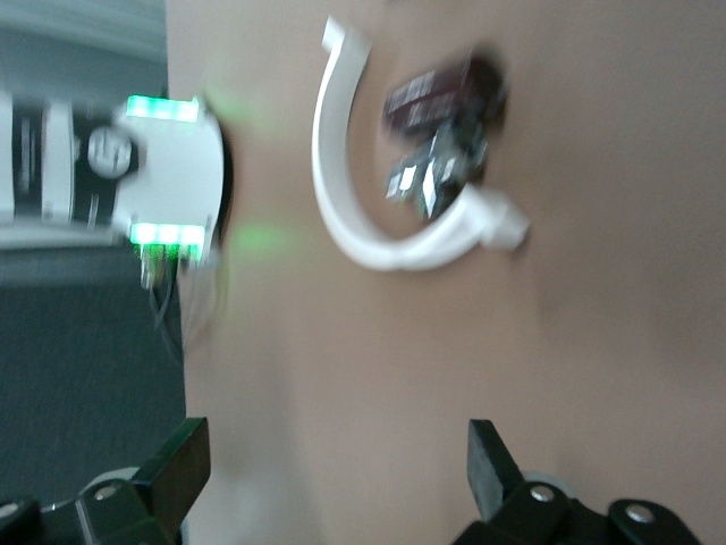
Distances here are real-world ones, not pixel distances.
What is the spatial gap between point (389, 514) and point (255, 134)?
1.176 feet

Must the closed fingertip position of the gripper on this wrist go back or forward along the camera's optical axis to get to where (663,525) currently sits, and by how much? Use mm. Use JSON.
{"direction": "back", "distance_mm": 73}

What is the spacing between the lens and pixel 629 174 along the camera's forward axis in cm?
16.8

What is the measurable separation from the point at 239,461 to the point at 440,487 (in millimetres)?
328

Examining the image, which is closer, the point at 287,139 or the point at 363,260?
the point at 363,260

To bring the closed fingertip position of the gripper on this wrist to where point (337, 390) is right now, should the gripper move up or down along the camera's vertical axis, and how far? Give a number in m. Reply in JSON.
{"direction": "down", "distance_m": 0.024}

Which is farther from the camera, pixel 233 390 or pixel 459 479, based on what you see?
pixel 233 390

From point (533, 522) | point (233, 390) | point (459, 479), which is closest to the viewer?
point (533, 522)

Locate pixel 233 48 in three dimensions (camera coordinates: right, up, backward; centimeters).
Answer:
(-14.7, 25.2, -48.0)

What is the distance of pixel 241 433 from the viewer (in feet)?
1.64

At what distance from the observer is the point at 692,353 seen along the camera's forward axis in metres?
0.15

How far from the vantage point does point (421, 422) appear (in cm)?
26.5

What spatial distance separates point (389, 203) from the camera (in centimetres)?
28.1

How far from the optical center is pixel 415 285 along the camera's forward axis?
26.4cm

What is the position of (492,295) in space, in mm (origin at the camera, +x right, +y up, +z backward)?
(63, -9, -221)

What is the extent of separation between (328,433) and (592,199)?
0.26 m

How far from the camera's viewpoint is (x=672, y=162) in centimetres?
15.7

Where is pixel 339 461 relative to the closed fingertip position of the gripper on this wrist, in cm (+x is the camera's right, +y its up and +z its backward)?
(-1.0, -8.0, -17.3)

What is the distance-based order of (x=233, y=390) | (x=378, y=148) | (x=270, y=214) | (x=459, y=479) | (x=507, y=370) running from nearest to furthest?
(x=507, y=370)
(x=459, y=479)
(x=378, y=148)
(x=270, y=214)
(x=233, y=390)

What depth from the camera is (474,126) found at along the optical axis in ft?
0.71

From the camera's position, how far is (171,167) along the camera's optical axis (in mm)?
460

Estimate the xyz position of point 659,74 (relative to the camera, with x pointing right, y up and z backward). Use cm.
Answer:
(10.7, 7.4, -15.9)

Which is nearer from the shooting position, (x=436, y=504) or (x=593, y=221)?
(x=593, y=221)

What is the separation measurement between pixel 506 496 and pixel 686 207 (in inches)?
4.70

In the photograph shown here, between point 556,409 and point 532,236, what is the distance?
7.8cm

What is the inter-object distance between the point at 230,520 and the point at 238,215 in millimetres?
373

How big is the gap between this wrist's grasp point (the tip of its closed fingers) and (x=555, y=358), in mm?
103
